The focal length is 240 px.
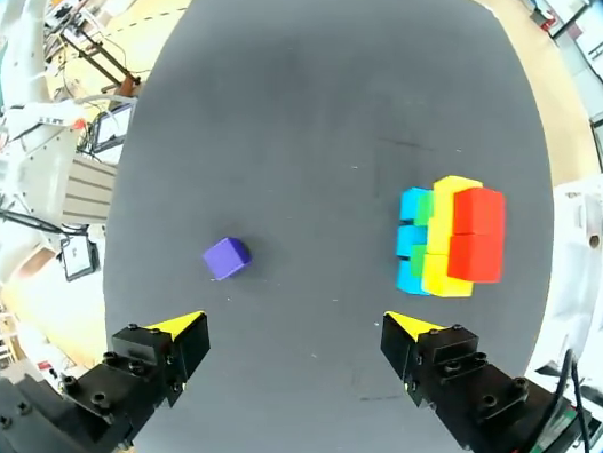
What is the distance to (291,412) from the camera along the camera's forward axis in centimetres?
22.4

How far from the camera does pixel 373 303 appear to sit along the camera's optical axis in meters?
0.229

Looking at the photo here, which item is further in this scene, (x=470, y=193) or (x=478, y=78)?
(x=478, y=78)

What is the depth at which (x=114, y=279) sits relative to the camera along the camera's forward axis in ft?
0.797

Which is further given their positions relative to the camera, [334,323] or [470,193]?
[334,323]

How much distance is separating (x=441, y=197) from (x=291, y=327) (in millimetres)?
186

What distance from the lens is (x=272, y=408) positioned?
8.87 inches

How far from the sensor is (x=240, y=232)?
241 millimetres

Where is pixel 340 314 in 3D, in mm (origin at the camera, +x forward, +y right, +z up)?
(230, 39, -88)

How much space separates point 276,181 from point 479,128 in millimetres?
274

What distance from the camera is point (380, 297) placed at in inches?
9.02

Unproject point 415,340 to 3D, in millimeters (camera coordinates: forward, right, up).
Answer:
(73, 41, -41)

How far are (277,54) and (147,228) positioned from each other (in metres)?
0.273

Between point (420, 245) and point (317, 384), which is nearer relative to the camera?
point (420, 245)

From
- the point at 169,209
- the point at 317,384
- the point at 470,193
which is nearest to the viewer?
the point at 470,193

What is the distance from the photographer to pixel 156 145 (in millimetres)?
254

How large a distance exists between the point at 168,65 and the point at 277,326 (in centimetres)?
39.0

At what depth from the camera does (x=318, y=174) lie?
24.1cm

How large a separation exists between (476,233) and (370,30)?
31.9 cm

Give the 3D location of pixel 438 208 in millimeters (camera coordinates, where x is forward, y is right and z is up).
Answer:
(171, 109, 15)

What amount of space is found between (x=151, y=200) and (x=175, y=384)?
245mm

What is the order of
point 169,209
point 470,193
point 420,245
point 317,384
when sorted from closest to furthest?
point 470,193, point 420,245, point 317,384, point 169,209

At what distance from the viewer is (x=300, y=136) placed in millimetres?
245
